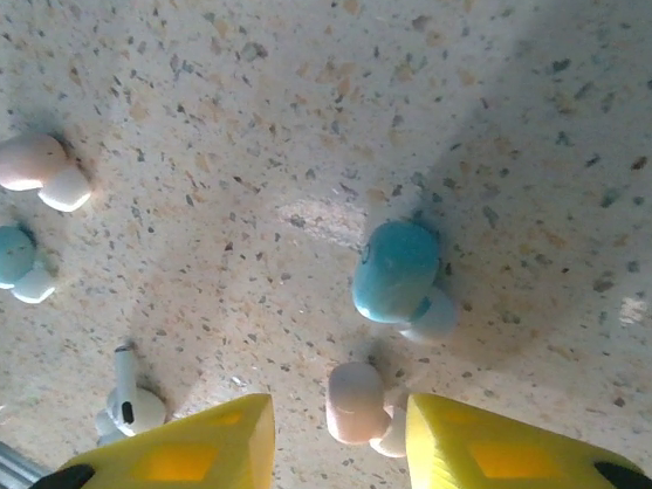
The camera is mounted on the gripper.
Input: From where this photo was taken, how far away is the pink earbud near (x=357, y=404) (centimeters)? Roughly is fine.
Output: 11 cm
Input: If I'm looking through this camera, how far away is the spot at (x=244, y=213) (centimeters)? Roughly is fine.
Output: 11 cm
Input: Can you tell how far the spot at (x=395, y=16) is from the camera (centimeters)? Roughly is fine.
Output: 8 cm
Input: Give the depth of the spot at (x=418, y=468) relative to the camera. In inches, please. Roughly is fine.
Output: 3 in
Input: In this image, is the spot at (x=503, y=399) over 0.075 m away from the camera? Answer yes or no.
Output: yes
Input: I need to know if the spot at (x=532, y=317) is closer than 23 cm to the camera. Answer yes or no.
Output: yes
